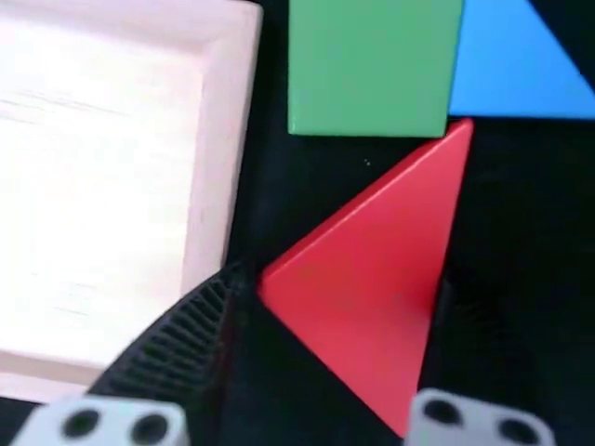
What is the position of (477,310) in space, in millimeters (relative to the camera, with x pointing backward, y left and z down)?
(-102, -44, 23)

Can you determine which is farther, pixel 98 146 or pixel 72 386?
pixel 72 386

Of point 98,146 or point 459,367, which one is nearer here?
point 459,367

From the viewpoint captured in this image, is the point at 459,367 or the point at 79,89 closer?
the point at 459,367

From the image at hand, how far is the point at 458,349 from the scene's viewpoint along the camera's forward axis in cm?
9.1

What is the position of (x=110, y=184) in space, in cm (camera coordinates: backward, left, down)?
(-11.5, 5.0, -0.9)

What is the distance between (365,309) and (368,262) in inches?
0.57

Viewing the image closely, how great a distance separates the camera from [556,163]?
109 mm

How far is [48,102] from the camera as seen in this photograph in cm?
10.8

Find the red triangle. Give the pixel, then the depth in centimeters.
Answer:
(373, 308), 11.8 centimeters

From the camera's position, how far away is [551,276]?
0.392 feet

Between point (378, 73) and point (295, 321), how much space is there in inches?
2.73

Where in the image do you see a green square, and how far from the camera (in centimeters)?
(373, 64), 9.7 centimeters

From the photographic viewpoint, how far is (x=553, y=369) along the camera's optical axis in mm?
130

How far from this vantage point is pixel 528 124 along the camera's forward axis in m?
0.105

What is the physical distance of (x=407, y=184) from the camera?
10.6 cm

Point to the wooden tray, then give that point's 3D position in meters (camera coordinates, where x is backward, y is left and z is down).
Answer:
[228,140], at (-0.108, 0.016, -0.019)

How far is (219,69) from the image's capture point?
10.2 cm

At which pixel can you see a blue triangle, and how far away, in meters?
(516, 64), 0.095 meters

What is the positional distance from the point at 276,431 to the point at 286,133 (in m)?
0.101

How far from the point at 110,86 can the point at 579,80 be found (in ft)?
0.365
